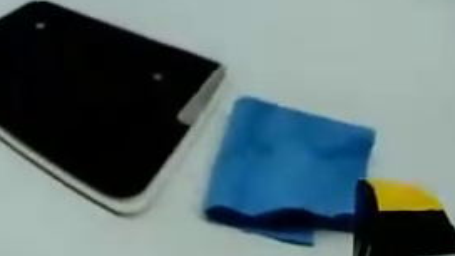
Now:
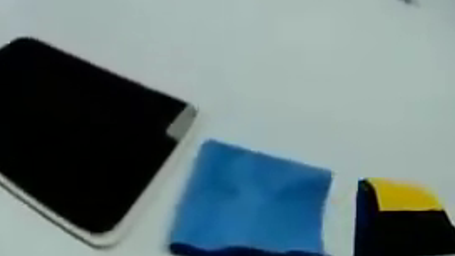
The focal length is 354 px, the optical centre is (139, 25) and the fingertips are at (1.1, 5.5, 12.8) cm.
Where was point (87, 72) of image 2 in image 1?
[108, 33]
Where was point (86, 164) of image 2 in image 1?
[108, 125]
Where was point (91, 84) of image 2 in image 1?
[112, 45]
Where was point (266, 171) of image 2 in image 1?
[307, 128]
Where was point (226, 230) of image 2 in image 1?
[268, 191]
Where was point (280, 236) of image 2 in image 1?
[329, 198]
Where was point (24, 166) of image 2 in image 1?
[39, 129]
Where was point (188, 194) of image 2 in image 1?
[223, 154]
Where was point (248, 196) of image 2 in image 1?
[288, 155]
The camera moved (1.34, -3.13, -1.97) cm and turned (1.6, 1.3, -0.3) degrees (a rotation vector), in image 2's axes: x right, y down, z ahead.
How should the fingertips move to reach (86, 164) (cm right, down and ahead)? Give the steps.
In image 1: (108, 125)
Lens distortion: too large to triangulate
Estimated depth ≈ 25.6 cm
Right of the camera ≈ -4.1 cm
Down from the camera ≈ 10.8 cm
From the fingertips = (right, down, depth) - fingertips = (-4.1, 10.8, 25.6) - (1.1, 5.5, 12.8) = (-5.2, 5.3, 12.8) cm
Between the fingers? no
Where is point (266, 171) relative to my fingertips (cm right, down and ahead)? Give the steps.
In image 1: (307, 128)
Lens distortion: too large to triangulate
Estimated depth ≈ 23.7 cm
Right of the camera ≈ 9.5 cm
Down from the camera ≈ 11.0 cm
From the fingertips = (right, down, depth) - fingertips = (9.5, 11.0, 23.7) - (1.1, 5.5, 12.8) = (8.4, 5.5, 10.9) cm
Between the fingers? no
